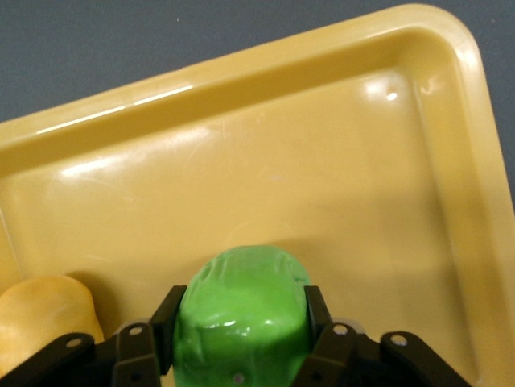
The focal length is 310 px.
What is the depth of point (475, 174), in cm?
17.0
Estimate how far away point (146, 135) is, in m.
0.199
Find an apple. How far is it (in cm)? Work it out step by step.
Position in the image: (241, 318)
Edge pixels: (177, 316), (314, 316)
Span in pixels = 314 - 177 = 137 px
Physical span ≈ 5.6 cm
Distance from the camera = focal length · physical span / span in pixels = 310 · 5.6 / 137 = 12.7 cm
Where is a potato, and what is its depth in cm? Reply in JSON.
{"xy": [45, 315], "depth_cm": 15.9}
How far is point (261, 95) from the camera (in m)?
0.189
